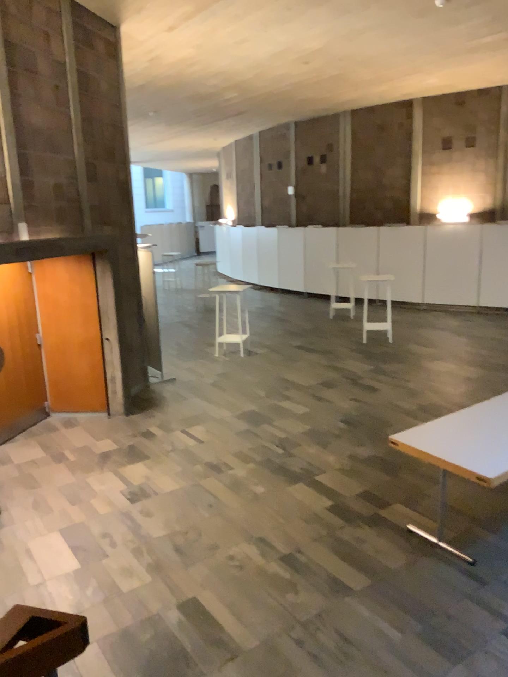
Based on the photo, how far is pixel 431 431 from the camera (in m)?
4.32

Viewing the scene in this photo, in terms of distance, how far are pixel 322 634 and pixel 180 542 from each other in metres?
1.37

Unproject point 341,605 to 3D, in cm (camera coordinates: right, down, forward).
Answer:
(55, 172, 351)

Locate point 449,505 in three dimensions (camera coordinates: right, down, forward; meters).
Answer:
(1.61, 1.43, 4.58)

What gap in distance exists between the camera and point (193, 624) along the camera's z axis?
11.1ft

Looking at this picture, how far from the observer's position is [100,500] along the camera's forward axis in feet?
16.0

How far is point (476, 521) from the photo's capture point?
14.3ft

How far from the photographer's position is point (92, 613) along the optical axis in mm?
3510

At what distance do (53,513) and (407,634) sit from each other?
2.96m

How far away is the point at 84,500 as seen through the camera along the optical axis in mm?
4879

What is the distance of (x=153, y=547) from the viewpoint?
13.7ft

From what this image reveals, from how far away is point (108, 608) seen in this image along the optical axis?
356cm

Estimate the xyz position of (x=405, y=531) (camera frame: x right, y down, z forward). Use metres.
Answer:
(1.15, 1.52, 4.25)

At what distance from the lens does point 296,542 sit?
4.18 meters
